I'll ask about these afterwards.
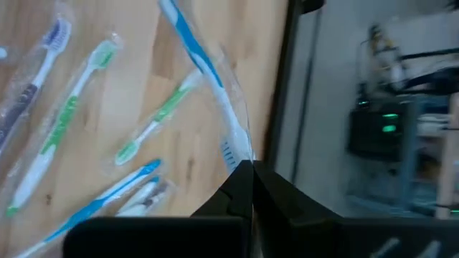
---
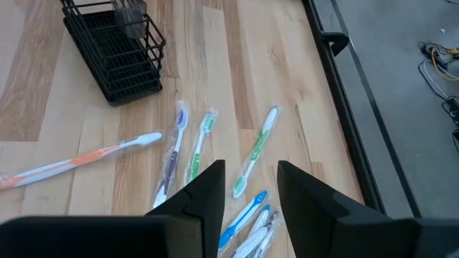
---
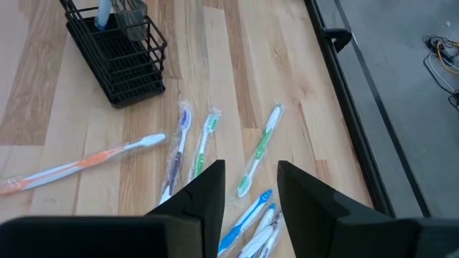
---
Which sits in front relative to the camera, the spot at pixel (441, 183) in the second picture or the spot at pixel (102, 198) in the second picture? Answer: the spot at pixel (102, 198) in the second picture
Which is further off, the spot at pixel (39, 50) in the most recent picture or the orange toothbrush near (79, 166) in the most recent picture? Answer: the spot at pixel (39, 50) in the most recent picture
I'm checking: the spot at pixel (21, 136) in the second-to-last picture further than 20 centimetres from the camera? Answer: yes
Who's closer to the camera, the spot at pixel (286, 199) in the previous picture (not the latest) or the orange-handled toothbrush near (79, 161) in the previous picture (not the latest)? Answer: the spot at pixel (286, 199) in the previous picture (not the latest)
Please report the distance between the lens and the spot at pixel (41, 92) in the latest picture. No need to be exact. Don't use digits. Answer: thirty centimetres
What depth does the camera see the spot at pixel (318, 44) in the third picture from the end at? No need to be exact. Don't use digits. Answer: two hundred fourteen centimetres
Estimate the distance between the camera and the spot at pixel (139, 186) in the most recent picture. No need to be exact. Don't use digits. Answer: thirty centimetres
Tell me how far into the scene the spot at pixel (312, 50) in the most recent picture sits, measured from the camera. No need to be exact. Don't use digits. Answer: fifty-two centimetres
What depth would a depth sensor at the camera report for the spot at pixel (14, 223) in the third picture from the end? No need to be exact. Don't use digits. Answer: twenty-one centimetres
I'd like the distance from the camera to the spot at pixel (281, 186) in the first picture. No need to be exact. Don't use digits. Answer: eight centimetres
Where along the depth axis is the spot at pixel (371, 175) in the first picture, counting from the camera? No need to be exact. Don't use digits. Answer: two hundred seventy-eight centimetres
